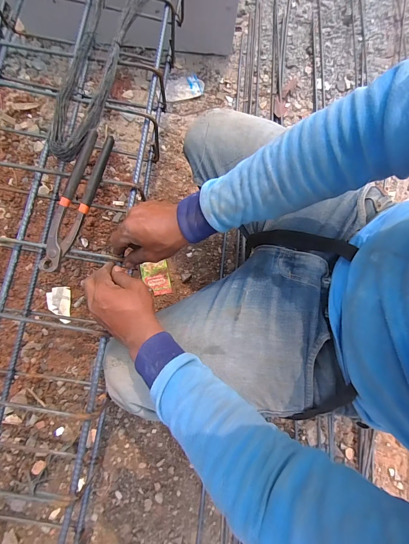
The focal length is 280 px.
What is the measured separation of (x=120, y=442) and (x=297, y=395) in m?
0.441

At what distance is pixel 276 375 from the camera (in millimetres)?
374

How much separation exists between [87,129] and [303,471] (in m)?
0.499

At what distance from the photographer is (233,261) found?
714 mm

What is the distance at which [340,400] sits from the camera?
0.369 meters

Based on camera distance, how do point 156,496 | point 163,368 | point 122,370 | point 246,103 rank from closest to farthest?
1. point 163,368
2. point 122,370
3. point 156,496
4. point 246,103

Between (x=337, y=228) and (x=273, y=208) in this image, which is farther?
(x=337, y=228)

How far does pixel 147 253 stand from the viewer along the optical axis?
39.0cm

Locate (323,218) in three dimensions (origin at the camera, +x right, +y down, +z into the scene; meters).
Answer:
(0.173, -0.078, 0.409)

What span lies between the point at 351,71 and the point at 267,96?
0.262 m

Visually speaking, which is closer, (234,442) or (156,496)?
(234,442)

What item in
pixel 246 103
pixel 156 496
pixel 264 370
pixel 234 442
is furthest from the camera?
pixel 246 103

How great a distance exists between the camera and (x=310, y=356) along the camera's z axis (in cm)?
36.6

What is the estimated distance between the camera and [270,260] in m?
0.410

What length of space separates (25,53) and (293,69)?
78.3cm

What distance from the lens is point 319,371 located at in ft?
1.233

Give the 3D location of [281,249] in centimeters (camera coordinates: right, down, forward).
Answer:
(11.2, -3.3, 40.9)

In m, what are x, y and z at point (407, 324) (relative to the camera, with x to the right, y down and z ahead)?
(0.189, 0.049, 0.262)

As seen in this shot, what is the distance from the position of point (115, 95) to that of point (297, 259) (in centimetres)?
73.6

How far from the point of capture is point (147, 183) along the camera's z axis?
2.470ft

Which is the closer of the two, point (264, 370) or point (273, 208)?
point (273, 208)

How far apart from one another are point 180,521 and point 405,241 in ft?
2.254

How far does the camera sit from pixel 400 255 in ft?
0.959
